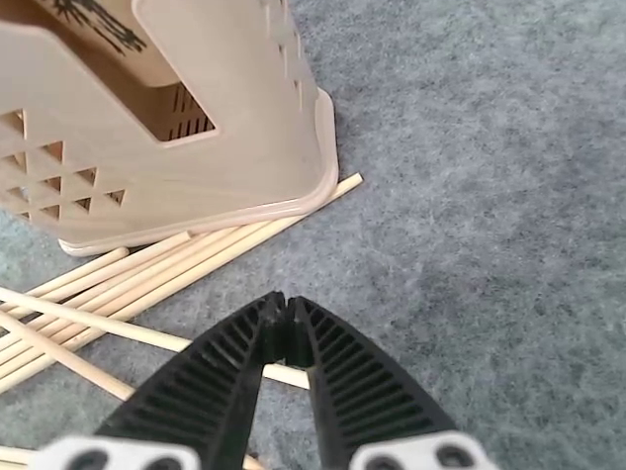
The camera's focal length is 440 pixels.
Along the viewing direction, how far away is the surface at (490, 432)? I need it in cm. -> That's 14.4 cm.
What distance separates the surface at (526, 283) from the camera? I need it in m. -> About 0.159 m from the camera.
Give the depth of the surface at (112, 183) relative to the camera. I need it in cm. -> Roughly 16.6 cm from the viewpoint.
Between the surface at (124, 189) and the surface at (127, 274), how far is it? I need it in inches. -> That's roughly 2.1 in.
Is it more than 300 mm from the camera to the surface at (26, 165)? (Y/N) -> N
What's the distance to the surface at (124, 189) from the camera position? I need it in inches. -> Roughly 6.7 in from the viewpoint.
